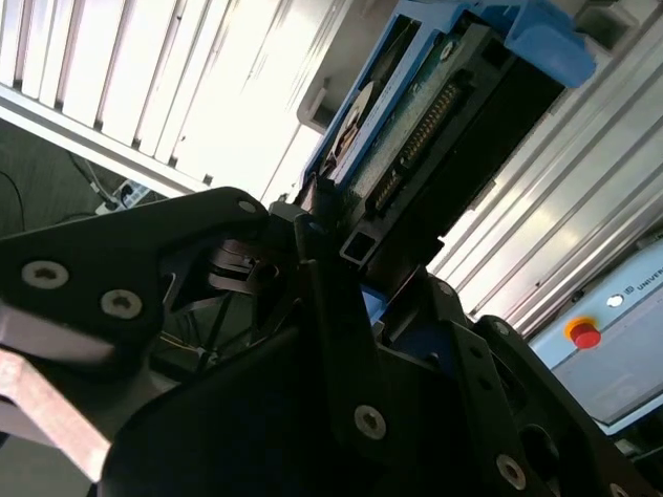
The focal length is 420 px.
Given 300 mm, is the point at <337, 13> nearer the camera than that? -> no
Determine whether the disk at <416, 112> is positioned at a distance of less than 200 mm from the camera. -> yes
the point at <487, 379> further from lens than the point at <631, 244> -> no
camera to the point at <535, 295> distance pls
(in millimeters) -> 511 mm
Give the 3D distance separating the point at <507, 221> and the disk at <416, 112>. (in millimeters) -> 392 mm
